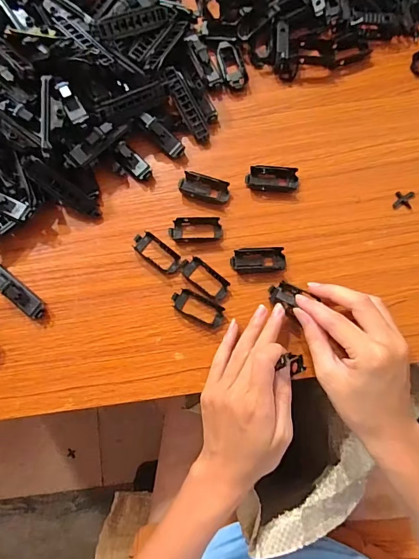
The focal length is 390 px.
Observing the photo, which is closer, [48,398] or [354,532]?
[48,398]

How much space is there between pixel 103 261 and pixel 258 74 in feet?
0.837

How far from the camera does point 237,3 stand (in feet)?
1.313

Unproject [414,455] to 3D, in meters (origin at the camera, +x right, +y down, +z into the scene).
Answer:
(0.151, 0.130, 0.288)

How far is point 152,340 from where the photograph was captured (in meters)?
0.360

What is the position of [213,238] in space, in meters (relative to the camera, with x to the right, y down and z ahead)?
(0.003, -0.040, 0.377)

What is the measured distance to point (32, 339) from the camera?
1.196 feet

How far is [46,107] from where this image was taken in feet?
1.128

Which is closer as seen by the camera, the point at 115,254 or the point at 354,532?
the point at 115,254

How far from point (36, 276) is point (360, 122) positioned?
35.8 cm

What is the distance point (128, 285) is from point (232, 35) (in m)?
0.279

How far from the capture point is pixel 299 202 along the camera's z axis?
15.01 inches

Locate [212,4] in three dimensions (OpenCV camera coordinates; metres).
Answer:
(0.003, -0.297, 0.418)

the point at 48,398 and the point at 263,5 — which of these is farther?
the point at 263,5

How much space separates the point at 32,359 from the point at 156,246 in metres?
0.156

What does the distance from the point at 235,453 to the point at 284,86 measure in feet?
1.175

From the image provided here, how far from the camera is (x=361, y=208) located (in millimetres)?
379

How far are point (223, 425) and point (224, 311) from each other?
9.9 cm

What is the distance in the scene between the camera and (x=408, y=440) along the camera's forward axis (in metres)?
0.289

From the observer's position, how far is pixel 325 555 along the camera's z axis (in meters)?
0.420

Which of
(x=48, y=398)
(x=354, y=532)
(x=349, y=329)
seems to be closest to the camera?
(x=349, y=329)

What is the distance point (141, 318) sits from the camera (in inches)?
14.36

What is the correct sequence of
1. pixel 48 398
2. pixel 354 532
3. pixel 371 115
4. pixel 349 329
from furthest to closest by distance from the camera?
pixel 354 532 → pixel 371 115 → pixel 48 398 → pixel 349 329
